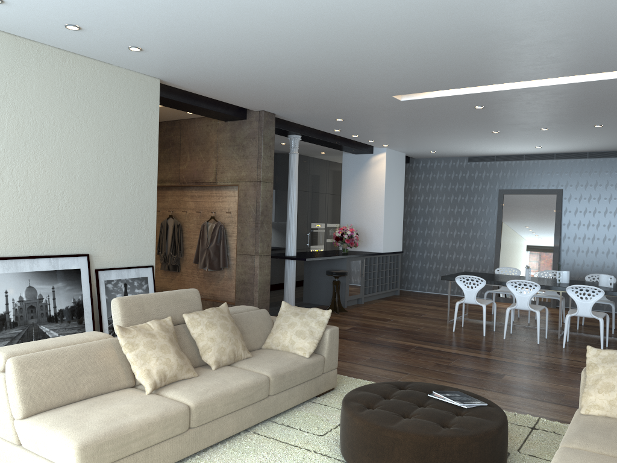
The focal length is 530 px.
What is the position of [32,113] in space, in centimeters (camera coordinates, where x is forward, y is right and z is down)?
(463, -239, -102)

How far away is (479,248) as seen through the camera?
37.0 ft

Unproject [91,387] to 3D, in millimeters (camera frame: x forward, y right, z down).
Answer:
(3291, -1338, 959)

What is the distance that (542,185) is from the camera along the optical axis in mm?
10587

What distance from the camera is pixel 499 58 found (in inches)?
184

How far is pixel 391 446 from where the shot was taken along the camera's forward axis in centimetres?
303

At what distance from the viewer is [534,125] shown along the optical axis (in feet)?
25.1

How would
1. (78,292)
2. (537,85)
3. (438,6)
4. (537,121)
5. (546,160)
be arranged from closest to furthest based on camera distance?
(438,6)
(78,292)
(537,85)
(537,121)
(546,160)

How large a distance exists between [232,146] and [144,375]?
15.2 ft

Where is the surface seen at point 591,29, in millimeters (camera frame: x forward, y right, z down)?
(3924, 2082, -1485)

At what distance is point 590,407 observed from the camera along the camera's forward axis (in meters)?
3.29

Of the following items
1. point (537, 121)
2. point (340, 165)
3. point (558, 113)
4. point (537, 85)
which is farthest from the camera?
point (340, 165)

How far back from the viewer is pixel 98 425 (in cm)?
288

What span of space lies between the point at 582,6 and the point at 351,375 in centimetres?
368

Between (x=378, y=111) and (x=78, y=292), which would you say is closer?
(x=78, y=292)

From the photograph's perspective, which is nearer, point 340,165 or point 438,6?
point 438,6

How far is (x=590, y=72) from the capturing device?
501 cm

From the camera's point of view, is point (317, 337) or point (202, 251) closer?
point (317, 337)

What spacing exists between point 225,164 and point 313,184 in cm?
500

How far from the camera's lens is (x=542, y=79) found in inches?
218

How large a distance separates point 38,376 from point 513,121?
21.8ft

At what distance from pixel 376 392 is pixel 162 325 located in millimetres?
1579

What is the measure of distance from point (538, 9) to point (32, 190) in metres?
4.24
